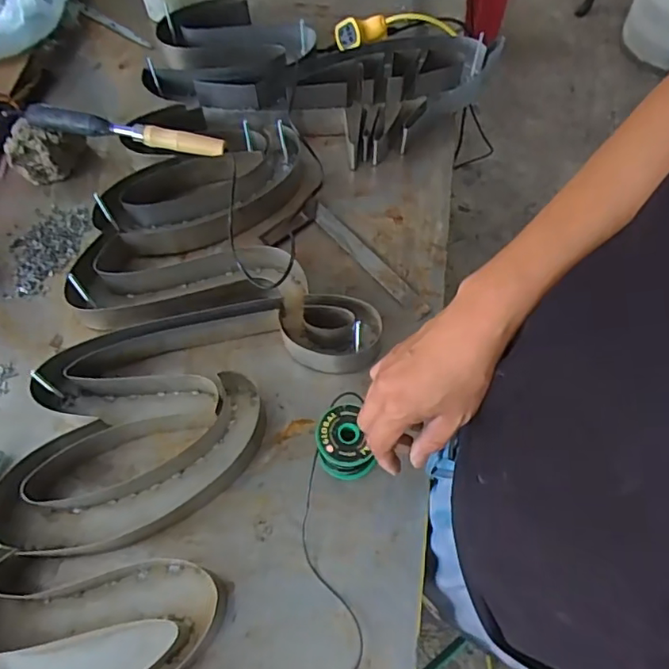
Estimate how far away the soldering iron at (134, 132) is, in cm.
84.6
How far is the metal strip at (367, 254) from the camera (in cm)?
81.5
